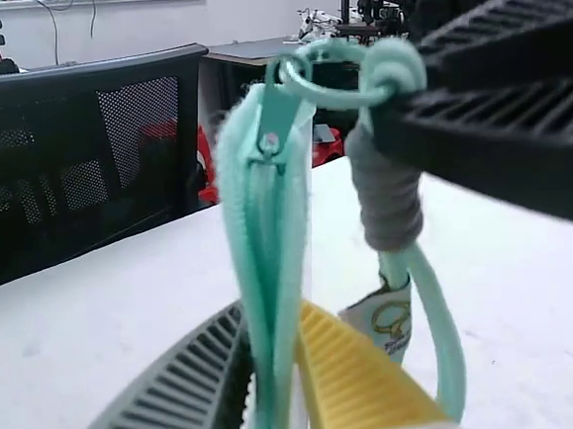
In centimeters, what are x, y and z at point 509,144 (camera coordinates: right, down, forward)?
(3.4, -1.1, 6.9)

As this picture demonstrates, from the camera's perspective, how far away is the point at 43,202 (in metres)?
0.597

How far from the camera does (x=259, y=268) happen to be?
0.108 m

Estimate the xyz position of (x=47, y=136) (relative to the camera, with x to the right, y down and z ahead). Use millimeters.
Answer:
(-286, -93, 543)

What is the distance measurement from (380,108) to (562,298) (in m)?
0.393

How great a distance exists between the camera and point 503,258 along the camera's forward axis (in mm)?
458

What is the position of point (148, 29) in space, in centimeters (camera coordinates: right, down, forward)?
(-78.4, -105.7, 259.0)

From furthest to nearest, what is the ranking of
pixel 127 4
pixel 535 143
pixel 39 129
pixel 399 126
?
1. pixel 127 4
2. pixel 39 129
3. pixel 399 126
4. pixel 535 143

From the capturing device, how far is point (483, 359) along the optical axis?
13.34 inches

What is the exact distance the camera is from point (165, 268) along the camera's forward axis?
1.628 feet

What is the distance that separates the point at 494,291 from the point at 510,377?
106 mm

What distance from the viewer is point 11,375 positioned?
1.220 feet

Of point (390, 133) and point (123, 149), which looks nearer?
point (390, 133)

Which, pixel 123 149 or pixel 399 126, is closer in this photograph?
pixel 399 126

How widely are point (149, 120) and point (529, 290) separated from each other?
51.0 cm

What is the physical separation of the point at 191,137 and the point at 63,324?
1.174 feet

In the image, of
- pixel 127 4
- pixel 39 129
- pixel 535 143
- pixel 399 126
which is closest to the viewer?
pixel 535 143

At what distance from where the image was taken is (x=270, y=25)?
305.5 cm

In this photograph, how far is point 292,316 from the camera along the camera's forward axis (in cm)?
10.9

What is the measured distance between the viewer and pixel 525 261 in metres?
0.450

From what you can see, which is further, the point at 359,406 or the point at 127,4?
the point at 127,4

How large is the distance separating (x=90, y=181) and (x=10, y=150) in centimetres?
11.0

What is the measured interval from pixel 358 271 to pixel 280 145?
368 millimetres
